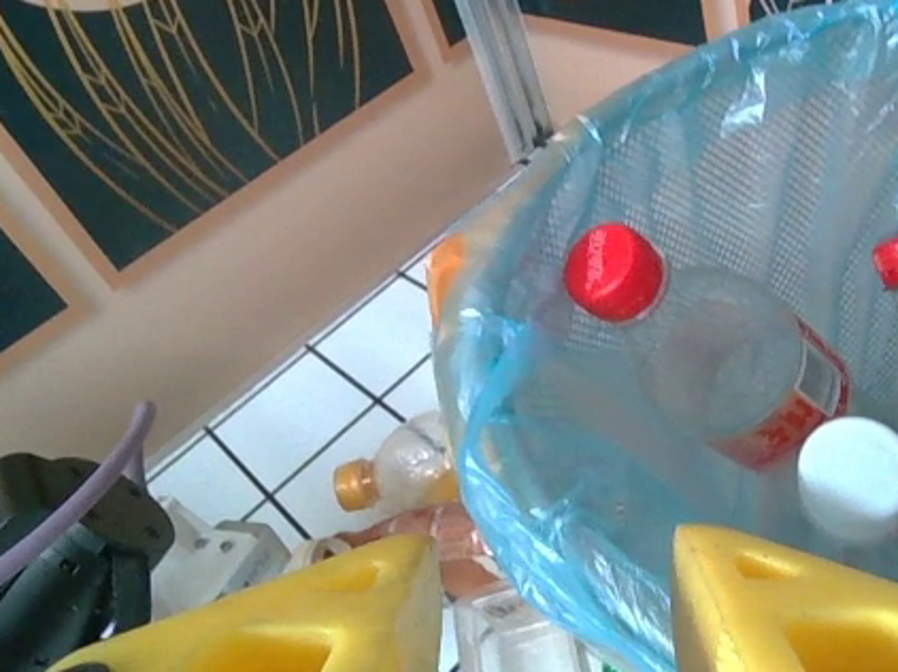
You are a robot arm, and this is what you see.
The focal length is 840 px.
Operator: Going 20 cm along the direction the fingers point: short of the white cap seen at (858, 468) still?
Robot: no
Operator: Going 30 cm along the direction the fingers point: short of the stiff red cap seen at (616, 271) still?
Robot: no
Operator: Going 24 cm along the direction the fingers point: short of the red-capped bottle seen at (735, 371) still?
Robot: no
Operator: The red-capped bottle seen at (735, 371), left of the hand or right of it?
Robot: It's right for the red-capped bottle seen at (735, 371).
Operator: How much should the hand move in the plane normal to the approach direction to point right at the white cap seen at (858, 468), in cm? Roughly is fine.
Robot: The sideways and vertical offset from the gripper's axis to the white cap seen at (858, 468) is 9 cm to the right and 8 cm down.
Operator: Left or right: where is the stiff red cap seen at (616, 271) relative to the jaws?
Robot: Right for the stiff red cap seen at (616, 271).
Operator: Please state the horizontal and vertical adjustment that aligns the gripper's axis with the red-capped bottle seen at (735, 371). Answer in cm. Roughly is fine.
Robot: Move 7 cm to the right and 9 cm down.
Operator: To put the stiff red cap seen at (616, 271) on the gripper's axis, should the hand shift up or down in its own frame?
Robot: To aim directly at the stiff red cap seen at (616, 271), the end effector must shift, in its own frame, down.
